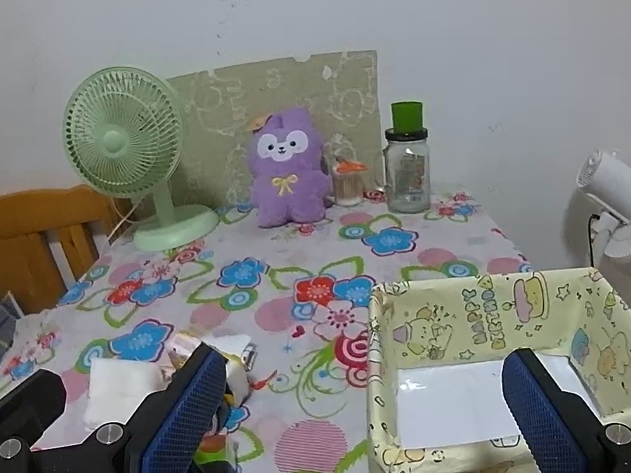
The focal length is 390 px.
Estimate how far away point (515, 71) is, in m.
0.699
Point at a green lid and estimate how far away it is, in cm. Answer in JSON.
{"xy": [406, 114], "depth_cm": 60.1}
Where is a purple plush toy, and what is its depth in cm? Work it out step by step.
Location: (290, 188)
Edge pixels: (250, 170), (321, 162)
Apparent span = sqrt((321 - 250)^2 + (170 - 162)^2) = 71 px
True span ≈ 12.5 cm
Distance = focal length * true span / apparent span = 390 * 12.5 / 71 = 68.7 cm
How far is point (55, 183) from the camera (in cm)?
70.7
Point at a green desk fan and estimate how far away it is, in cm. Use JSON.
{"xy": [124, 116], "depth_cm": 47.3}
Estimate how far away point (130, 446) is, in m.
0.064
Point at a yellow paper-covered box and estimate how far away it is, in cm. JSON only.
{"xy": [572, 314], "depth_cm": 30.5}
